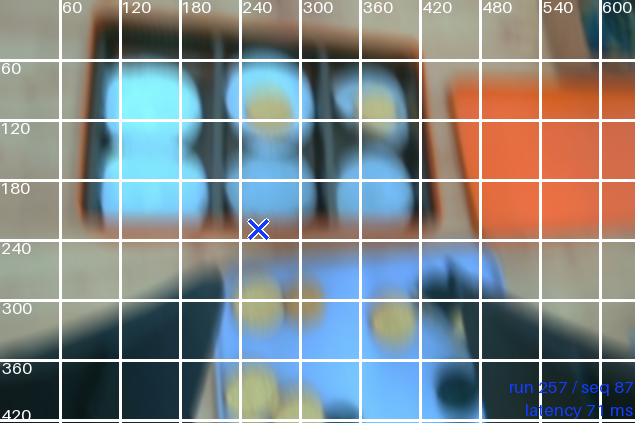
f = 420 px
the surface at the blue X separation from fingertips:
23 centimetres.
